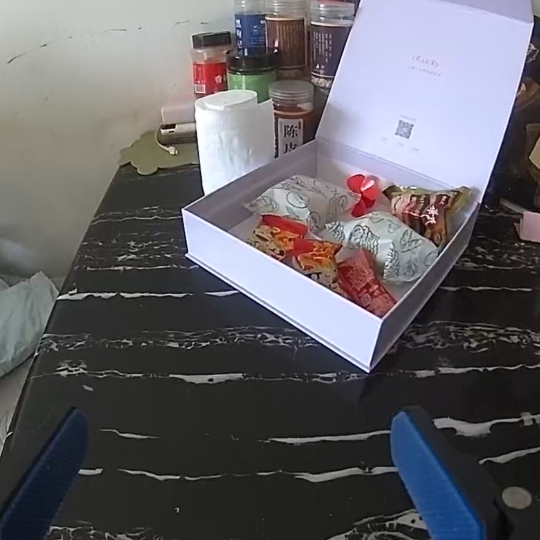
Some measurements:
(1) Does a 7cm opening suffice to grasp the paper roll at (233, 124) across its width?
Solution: no
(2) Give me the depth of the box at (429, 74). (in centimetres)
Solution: around 40.7cm
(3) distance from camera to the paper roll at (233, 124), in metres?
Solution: around 0.430m
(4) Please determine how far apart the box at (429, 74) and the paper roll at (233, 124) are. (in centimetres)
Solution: around 23.5cm
